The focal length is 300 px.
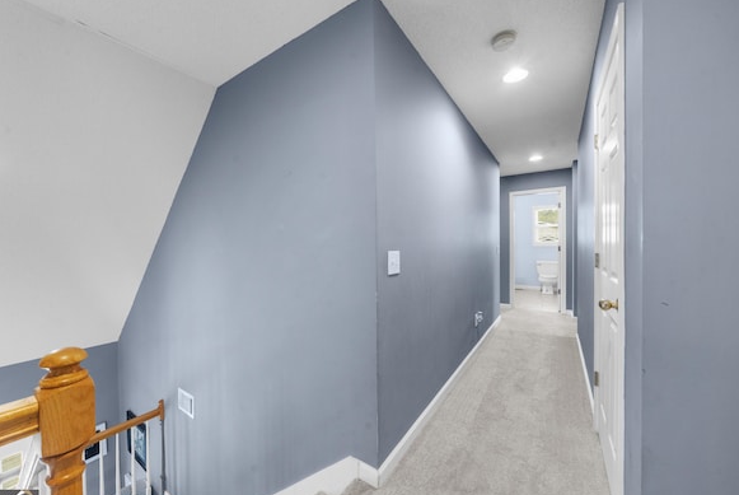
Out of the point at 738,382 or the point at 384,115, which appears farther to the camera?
the point at 384,115

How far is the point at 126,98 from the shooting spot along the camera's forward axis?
1953 millimetres

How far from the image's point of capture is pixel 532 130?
10.9 feet

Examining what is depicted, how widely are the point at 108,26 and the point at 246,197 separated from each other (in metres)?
1.13

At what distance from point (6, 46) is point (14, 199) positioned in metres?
1.05

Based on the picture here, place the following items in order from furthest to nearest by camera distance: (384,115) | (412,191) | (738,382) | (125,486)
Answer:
(125,486) > (412,191) > (384,115) > (738,382)

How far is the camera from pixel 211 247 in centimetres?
230

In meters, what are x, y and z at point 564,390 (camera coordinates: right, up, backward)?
(1.57, -1.15, -2.47)

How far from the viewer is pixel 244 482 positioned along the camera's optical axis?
2.10 meters

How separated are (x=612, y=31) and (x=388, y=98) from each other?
100 cm

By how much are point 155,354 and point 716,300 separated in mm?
3904

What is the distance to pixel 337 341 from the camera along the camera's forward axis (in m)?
1.60

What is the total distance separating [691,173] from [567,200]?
4799mm

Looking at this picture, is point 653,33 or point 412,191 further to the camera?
point 412,191

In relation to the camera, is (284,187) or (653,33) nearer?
(653,33)

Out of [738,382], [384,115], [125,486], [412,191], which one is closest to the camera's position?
[738,382]

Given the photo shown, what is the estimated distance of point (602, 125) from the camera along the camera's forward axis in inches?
67.2

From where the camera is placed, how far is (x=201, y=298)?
2414 millimetres

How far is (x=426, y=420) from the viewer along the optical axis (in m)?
2.03

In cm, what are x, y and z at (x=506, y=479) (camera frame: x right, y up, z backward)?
(69, -117, -155)

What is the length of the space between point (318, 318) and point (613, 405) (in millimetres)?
1497

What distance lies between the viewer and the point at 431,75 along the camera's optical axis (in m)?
2.17

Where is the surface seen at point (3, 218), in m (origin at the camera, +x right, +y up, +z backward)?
(-2.55, 0.21, -2.04)
